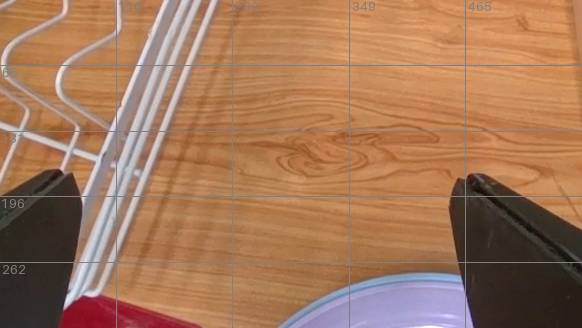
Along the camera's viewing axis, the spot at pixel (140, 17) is forty-one centimetres out.
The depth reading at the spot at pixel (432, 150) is thirty-seven centimetres.
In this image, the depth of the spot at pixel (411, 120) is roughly thirty-eight centimetres.
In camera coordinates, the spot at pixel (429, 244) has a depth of thirty-six centimetres.
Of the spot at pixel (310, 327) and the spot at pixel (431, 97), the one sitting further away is the spot at pixel (431, 97).
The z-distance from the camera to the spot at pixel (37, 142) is thirty-nine centimetres.
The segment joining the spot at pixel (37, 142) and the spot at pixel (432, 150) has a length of twenty-one centimetres.
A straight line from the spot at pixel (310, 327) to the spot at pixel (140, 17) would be twenty centimetres long.
